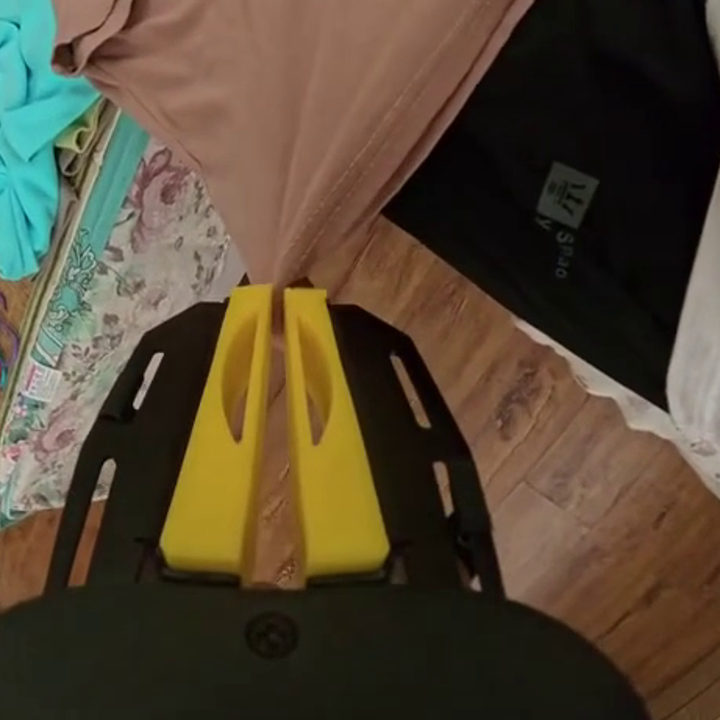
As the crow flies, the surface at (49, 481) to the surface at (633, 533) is 1200 mm.
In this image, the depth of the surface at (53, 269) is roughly 386 mm.
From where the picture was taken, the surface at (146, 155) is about 379 mm away.
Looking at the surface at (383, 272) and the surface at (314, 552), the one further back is the surface at (383, 272).
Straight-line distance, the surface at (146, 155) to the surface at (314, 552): 444 mm.
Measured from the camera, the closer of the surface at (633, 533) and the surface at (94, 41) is the surface at (94, 41).
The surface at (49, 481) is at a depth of 596 mm.
